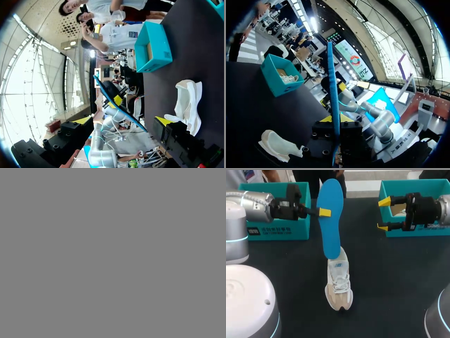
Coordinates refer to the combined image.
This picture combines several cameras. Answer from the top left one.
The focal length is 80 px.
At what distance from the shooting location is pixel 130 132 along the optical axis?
89.1 centimetres

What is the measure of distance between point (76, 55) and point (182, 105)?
294.90 inches

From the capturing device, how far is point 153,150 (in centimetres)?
154.4

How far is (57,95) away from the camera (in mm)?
5178

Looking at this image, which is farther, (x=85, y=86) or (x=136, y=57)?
(x=85, y=86)

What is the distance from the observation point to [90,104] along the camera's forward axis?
780.7 centimetres

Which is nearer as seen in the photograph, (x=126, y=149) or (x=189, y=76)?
(x=189, y=76)

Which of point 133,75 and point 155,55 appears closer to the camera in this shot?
point 155,55

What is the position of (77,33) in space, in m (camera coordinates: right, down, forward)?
(-3.031, -4.180, 5.657)

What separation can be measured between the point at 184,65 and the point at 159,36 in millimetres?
243

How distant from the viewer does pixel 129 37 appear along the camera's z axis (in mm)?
882

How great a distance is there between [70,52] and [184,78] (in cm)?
761.7

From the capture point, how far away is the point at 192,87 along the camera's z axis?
19.8 centimetres

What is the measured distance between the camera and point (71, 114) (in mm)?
5868

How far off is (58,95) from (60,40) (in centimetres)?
457.1

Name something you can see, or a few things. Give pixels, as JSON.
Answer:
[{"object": "insole", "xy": [129, 115]}]

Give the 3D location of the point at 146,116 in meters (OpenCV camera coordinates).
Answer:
(0.401, 0.396, 0.899)

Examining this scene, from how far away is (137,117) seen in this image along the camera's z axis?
4.939ft
